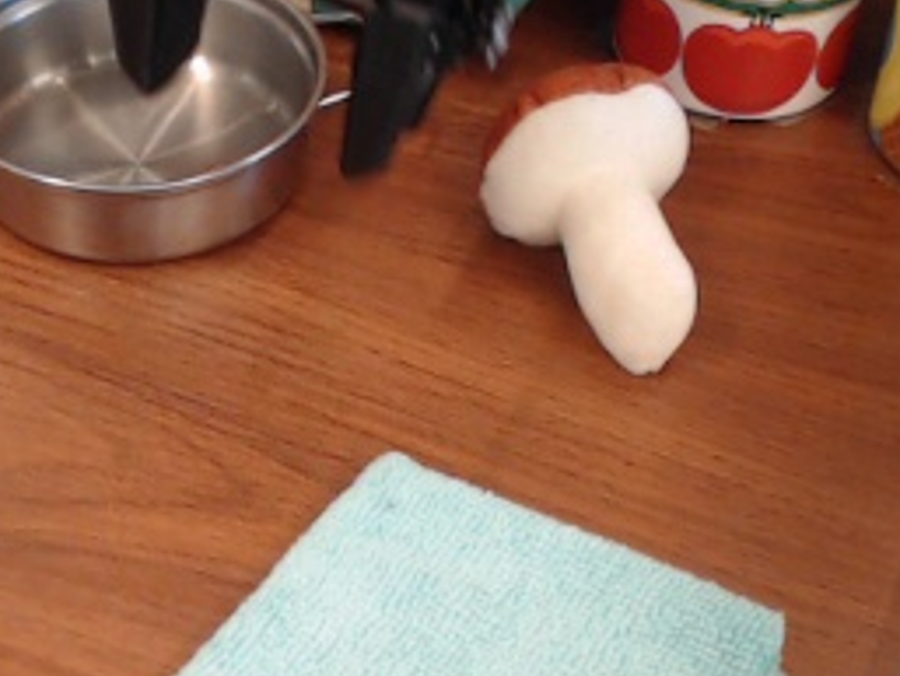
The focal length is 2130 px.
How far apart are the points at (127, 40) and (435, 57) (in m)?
0.08
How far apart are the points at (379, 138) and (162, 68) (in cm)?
6.1
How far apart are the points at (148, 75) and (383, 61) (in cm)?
6.6
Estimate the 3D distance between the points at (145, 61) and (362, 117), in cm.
5.7
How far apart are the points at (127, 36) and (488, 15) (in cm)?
8.8
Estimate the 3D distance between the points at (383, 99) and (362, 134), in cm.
1.3
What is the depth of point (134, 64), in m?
0.50
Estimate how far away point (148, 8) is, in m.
0.48
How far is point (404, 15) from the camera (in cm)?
45.0
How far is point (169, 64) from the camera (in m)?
0.51
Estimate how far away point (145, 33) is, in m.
0.49
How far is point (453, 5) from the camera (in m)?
0.46
